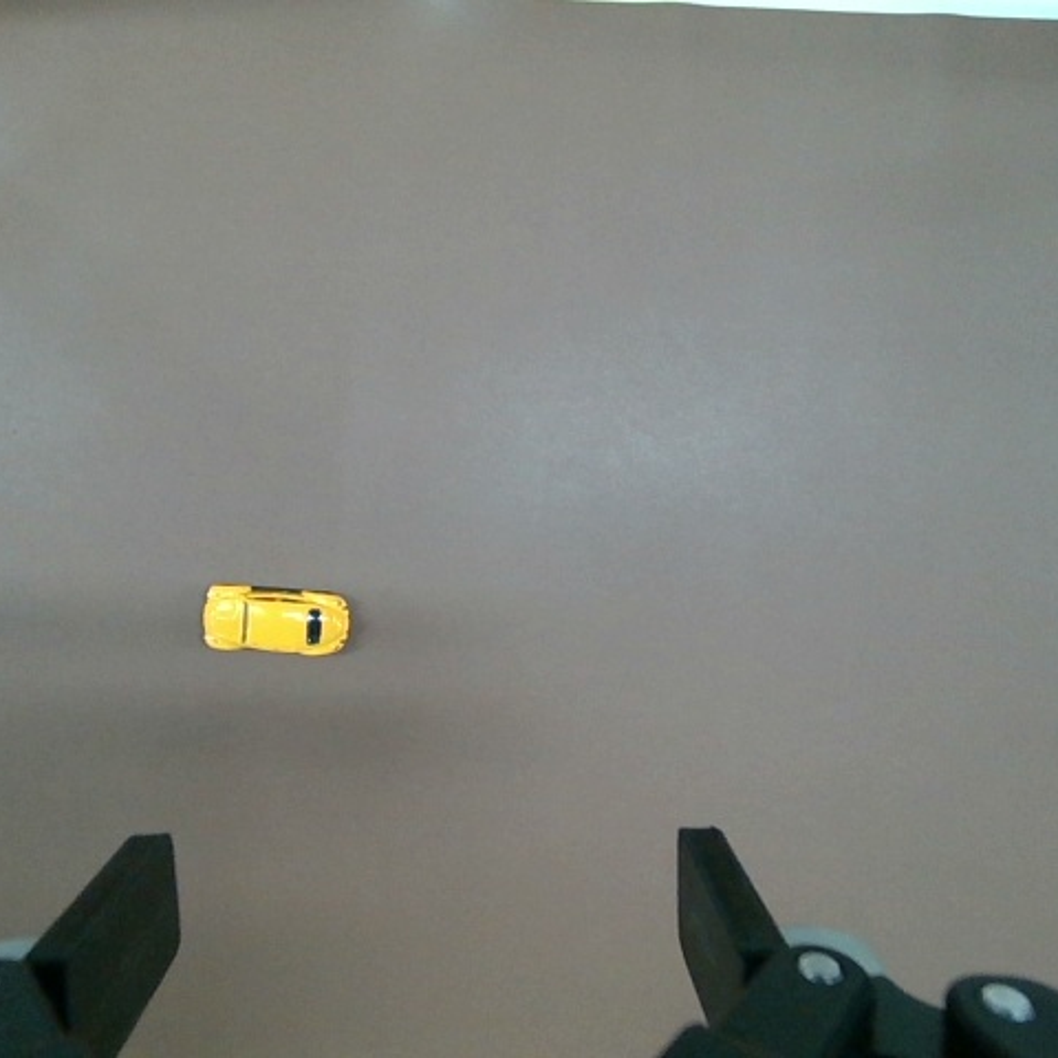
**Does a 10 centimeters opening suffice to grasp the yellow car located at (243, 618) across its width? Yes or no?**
yes

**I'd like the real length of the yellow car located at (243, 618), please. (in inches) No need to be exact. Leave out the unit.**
4

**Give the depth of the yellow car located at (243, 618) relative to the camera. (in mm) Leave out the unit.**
602

